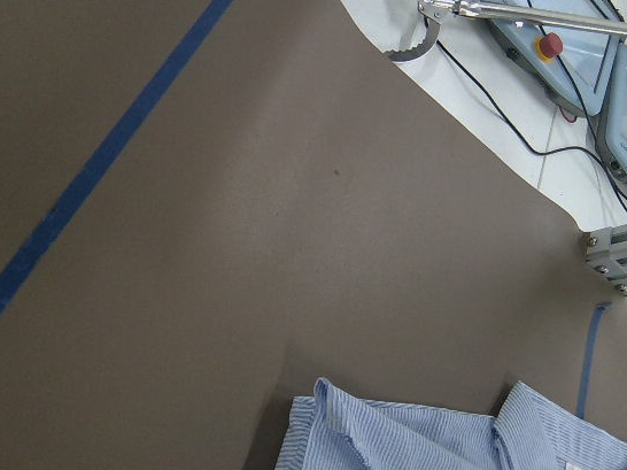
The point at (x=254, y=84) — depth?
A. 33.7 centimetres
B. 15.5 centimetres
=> A. 33.7 centimetres
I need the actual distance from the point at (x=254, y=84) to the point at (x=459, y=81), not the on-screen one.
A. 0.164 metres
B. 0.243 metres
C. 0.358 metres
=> C. 0.358 metres
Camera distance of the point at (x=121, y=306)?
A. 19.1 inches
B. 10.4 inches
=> B. 10.4 inches
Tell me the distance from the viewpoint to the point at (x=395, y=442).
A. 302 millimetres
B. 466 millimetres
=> A. 302 millimetres
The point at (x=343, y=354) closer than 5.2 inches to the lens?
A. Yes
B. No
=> B. No
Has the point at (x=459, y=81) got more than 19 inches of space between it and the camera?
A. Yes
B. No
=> A. Yes
